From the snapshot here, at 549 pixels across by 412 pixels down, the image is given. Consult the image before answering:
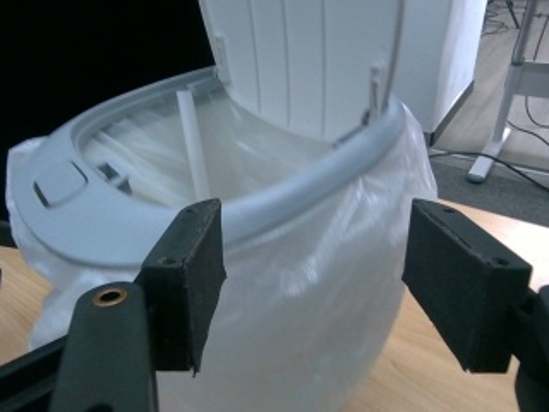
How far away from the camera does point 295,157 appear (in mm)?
271

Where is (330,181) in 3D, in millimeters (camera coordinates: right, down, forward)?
(24, -11, 160)

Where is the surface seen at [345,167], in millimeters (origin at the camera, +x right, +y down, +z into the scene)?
(32, -17, 166)

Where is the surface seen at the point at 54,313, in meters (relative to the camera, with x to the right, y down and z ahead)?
(-0.090, 0.044, 0.153)

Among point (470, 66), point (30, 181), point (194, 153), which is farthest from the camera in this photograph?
point (470, 66)

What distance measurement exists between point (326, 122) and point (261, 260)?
120mm

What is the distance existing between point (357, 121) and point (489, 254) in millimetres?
154

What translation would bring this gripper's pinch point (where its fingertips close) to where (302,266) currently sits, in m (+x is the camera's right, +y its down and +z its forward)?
(0.000, 0.018, 0.038)

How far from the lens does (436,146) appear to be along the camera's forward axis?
1791 millimetres

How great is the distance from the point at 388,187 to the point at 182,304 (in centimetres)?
12.8

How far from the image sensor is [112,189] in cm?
16.5

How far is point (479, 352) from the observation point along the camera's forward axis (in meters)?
0.069

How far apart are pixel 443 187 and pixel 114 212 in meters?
1.582

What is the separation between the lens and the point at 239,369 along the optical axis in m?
0.154

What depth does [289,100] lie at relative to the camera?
0.822 feet

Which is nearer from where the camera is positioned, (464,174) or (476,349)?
(476,349)

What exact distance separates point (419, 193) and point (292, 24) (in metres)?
0.123

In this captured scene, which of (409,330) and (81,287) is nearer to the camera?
(81,287)

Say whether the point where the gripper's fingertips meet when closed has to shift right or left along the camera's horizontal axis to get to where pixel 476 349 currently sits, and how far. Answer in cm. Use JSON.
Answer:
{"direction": "right", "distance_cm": 2.7}

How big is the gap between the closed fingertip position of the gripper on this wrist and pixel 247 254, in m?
0.040

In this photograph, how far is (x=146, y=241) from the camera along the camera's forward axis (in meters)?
0.140

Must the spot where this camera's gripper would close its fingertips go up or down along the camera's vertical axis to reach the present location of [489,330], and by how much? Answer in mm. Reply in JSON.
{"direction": "down", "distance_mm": 17}

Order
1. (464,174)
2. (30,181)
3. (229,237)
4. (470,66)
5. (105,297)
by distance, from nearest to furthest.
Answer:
1. (105,297)
2. (229,237)
3. (30,181)
4. (464,174)
5. (470,66)

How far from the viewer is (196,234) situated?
0.079 metres

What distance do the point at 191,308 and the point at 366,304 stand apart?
11.8cm

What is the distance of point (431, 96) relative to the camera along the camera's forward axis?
5.579 feet
